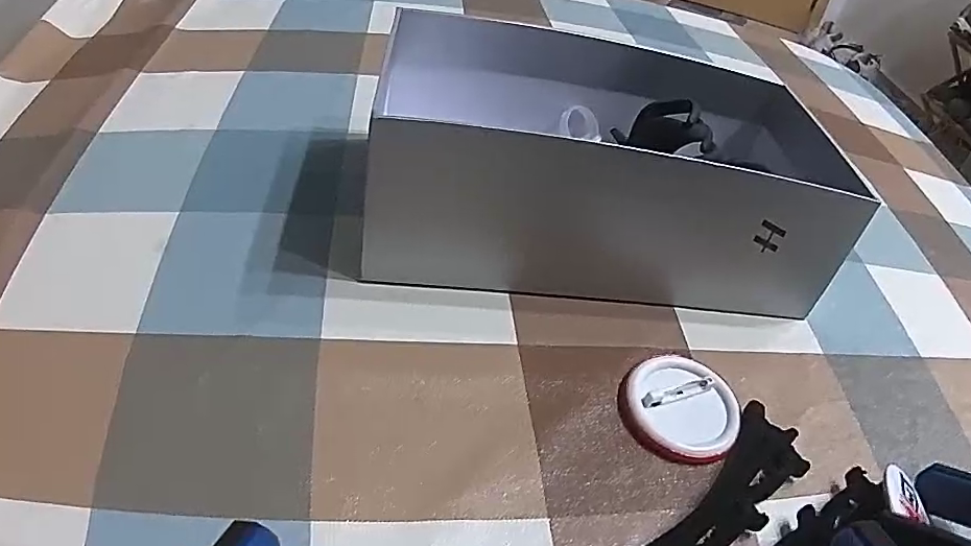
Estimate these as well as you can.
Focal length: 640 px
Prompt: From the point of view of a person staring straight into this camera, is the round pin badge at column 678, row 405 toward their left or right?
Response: Left.

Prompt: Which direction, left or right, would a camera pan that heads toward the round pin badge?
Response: Right.

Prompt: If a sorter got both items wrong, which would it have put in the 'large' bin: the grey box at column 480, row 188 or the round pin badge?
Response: The round pin badge.

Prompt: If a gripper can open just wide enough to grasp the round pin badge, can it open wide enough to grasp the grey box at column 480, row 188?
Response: No.

